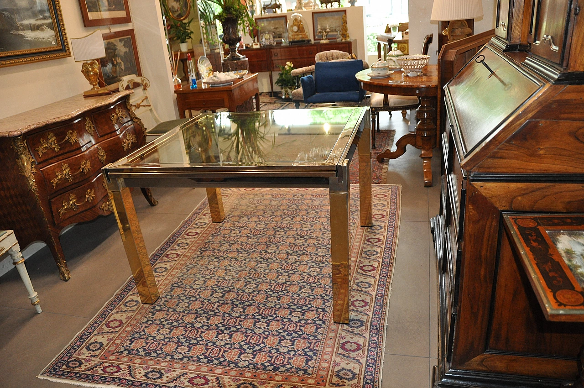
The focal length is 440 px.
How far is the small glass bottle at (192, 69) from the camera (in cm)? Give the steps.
Endpoints: (188, 53), (193, 88)
Physical size ~ 38.9 cm
Size in the image = sqrt((193 - 188)**2 + (88 - 53)**2) = 35 px
Distance from the camera = focal length * physical size / size in the image = 440 * 38.9 / 35 = 489.0 cm
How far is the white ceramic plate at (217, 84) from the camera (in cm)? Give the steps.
Endpoints: (206, 84), (233, 83)
Physical size ~ 28.2 cm
Size in the image = sqrt((233 - 206)**2 + (84 - 83)**2) = 27 px
Distance from the camera = focal length * physical size / size in the image = 440 * 28.2 / 27 = 459.6 cm
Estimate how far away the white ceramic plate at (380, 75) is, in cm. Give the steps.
Endpoints: (366, 74), (394, 72)
Physical size ~ 25.0 cm
Size in the image = sqrt((394 - 366)**2 + (74 - 72)**2) = 28 px
Distance from the camera = focal length * physical size / size in the image = 440 * 25.0 / 28 = 392.9 cm
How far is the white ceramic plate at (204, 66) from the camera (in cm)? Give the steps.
Endpoints: (200, 56), (208, 77)
Physical size ~ 25.0 cm
Size in the image = sqrt((208 - 200)**2 + (77 - 56)**2) = 22 px
Distance from the camera = focal length * physical size / size in the image = 440 * 25.0 / 22 = 500.0 cm
